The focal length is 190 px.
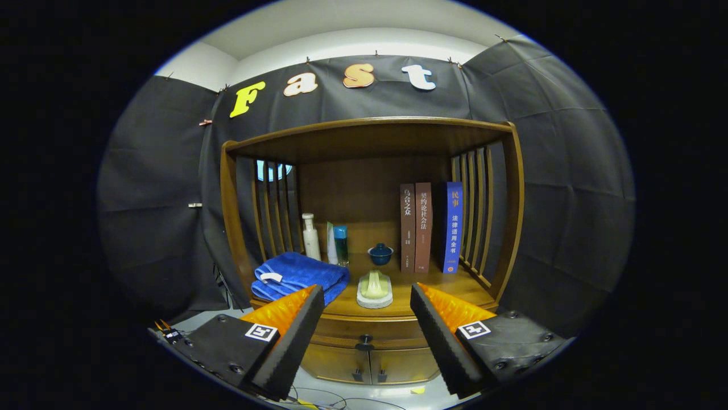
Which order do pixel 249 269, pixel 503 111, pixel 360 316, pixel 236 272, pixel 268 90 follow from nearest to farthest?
pixel 360 316 → pixel 249 269 → pixel 503 111 → pixel 268 90 → pixel 236 272

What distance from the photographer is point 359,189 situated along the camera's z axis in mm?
602

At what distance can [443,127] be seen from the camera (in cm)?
25.0

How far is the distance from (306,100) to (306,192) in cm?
79.6

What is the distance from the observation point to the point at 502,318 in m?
0.060

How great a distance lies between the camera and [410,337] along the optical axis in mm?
284

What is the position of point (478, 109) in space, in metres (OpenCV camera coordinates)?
(0.662, -0.720, 0.812)

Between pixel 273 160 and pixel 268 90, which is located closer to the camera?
pixel 273 160

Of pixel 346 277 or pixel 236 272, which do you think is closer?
pixel 346 277

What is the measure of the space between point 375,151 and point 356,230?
30.6 centimetres

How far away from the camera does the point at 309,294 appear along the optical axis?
0.397 feet

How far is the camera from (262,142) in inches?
10.57

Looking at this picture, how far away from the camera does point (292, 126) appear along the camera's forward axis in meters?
0.928

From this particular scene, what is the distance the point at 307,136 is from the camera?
11.21 inches

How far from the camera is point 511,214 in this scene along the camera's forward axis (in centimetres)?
24.7

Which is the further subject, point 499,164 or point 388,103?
point 388,103

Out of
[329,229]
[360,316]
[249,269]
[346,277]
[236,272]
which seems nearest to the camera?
[360,316]

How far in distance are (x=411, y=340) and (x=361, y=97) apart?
1260 millimetres

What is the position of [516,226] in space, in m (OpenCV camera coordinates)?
(0.241, 0.025, 0.233)

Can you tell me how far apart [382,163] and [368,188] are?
10.4 cm

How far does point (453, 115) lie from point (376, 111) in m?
0.462

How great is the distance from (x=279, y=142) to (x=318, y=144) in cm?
8.4

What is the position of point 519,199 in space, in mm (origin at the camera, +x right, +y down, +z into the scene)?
(242, -24, 226)
